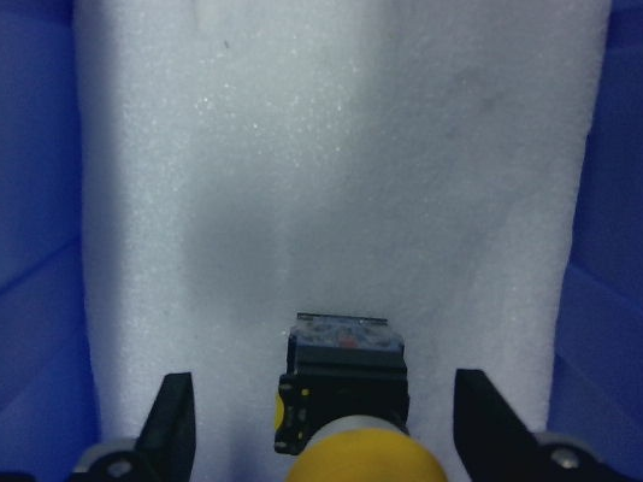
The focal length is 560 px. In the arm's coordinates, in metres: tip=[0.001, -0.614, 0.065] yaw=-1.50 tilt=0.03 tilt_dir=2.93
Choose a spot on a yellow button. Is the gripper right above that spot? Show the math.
Yellow button: pixel (279, 410)
Going straight down, the gripper lands at: (321, 395)
Error right in the picture ≈ -0.012 m
Error up in the picture ≈ -0.004 m
Picture right, in the arm's axes = (cos(yaw), sin(yaw)) = (cos(-1.50), sin(-1.50)) = (0.071, -0.997)
Picture up, in the arm's axes = (-sin(yaw), cos(yaw)) = (0.997, 0.071)
Move = error right · picture right + error up · picture up = -0.012 · (0.071, -0.997) + (-0.004) · (0.997, 0.071) = (-0.005, 0.012) m
Goal = tip + move = (0.001, -0.614) + (-0.005, 0.012) = (-0.004, -0.602) m
Length of the move = √((-0.005)² + 0.012²) = 0.013 m
Lined up (within 0.02 m)? 0.013 < 0.02, so yes
